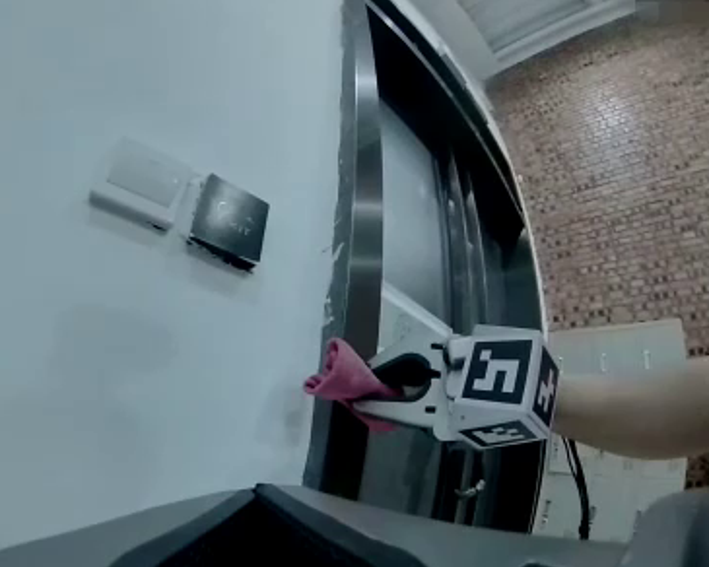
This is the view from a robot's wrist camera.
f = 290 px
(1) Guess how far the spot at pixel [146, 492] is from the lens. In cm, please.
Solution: Approximately 17.0 cm.
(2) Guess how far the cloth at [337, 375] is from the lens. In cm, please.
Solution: Approximately 28.9 cm.
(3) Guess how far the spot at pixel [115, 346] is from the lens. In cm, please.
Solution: Approximately 18.8 cm.
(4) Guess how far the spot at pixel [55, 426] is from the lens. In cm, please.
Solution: Approximately 13.1 cm.
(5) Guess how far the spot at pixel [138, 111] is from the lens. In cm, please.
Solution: Approximately 25.6 cm.
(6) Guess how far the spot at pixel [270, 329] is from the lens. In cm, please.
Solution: Approximately 32.0 cm.
